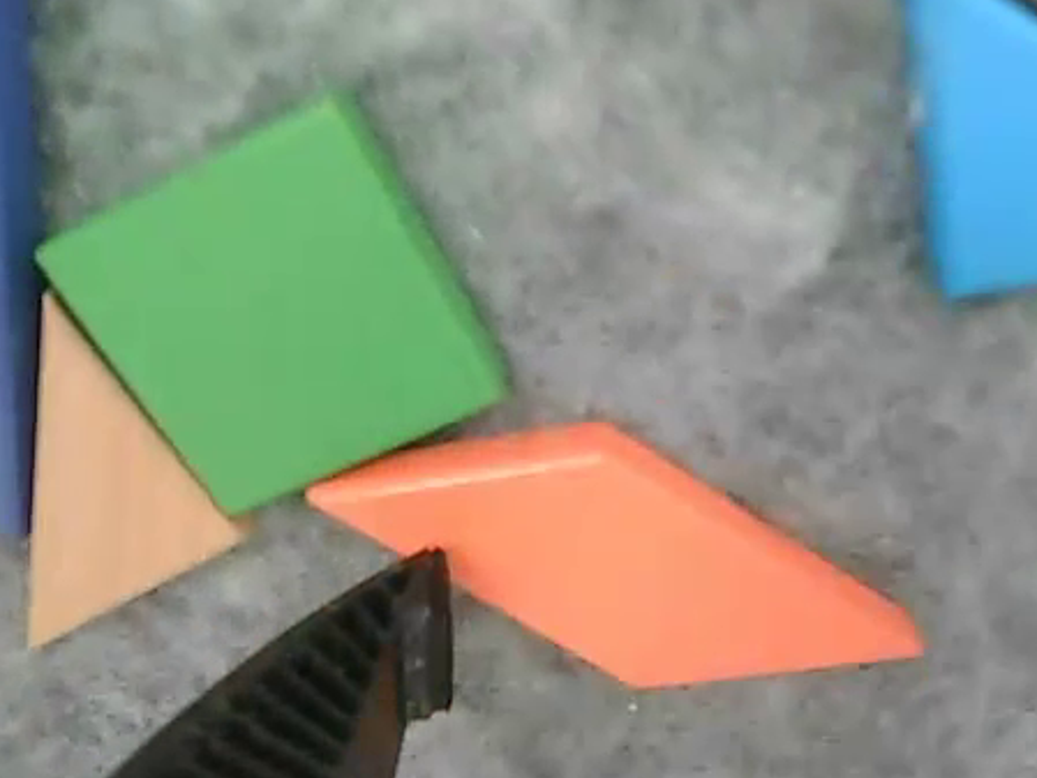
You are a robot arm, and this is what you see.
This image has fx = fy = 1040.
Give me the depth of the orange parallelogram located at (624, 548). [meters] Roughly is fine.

0.12 meters

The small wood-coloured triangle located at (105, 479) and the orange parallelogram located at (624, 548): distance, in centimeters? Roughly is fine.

6 centimeters

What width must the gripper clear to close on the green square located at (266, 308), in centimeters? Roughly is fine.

4 centimeters

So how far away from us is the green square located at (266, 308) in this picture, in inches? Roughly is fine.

4 inches

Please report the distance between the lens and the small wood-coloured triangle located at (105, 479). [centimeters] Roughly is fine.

12 centimeters

